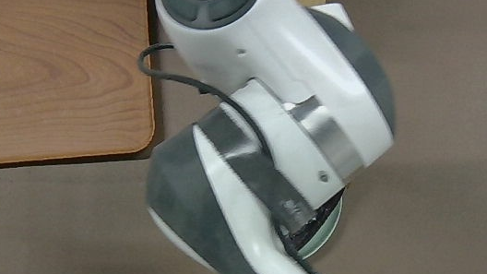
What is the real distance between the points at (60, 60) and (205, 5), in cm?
56.2
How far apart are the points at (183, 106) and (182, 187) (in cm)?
50.0
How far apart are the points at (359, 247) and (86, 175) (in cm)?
38.2
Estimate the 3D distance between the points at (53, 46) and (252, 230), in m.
0.61
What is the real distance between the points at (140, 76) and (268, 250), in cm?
55.1
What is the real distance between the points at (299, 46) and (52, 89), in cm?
58.4
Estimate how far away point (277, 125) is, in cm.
38.0
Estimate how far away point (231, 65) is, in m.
0.40
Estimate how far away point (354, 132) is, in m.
0.40
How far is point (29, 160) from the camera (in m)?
0.84
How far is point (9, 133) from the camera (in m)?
0.85
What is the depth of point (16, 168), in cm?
84.7
